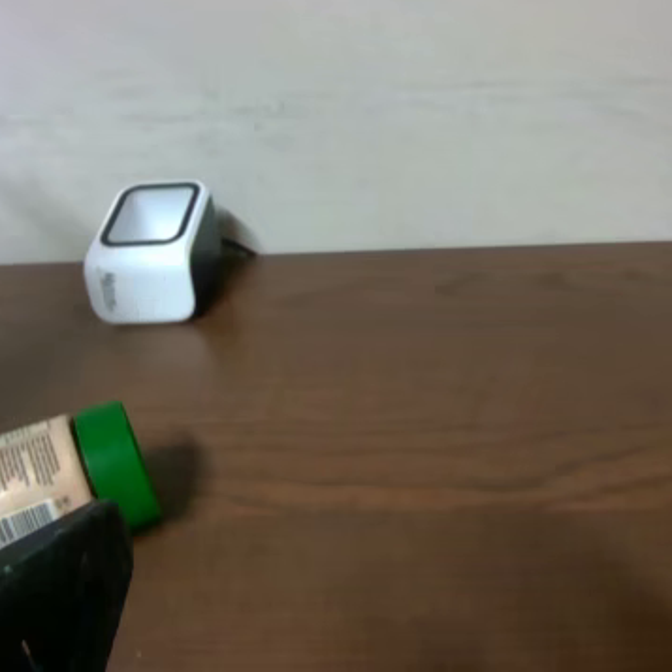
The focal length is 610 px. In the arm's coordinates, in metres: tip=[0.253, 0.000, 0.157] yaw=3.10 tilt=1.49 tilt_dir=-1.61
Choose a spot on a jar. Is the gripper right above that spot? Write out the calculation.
Jar: at (29, 488)
Going straight down, the gripper lands: below the image
Offset right in the image ~ -0.180 m
Offset up in the image ~ 0.128 m
Image right, in the arm's axes = (cos(yaw), sin(yaw)) = (cos(3.10), sin(3.10)) = (-0.999, 0.042)
Image up, in the arm's axes = (-sin(yaw), cos(yaw)) = (-0.042, -0.999)
Move = offset right * image right + offset up * image up = -0.180 * (-0.999, 0.042) + 0.128 * (-0.042, -0.999) = (0.174, -0.135) m
Goal = tip + move = (0.253, 0.000) + (0.174, -0.135) = (0.427, -0.135) m
Distance to move = sqrt(0.174**2 + (-0.135)**2) = 0.220 m
Lined up (within 0.02 m)? 0.220 >= 0.02, so no
